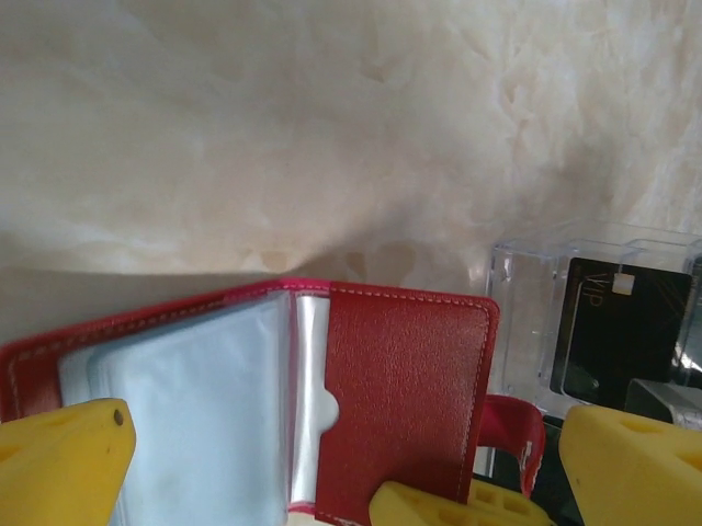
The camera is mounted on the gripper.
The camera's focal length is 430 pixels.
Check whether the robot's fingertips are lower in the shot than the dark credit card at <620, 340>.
Yes.
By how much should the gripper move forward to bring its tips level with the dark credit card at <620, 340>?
It's 12 cm.
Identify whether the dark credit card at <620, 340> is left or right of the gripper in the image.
Right, as far as I can tell.
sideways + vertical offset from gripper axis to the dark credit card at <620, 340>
Go 15 cm right and 6 cm down.
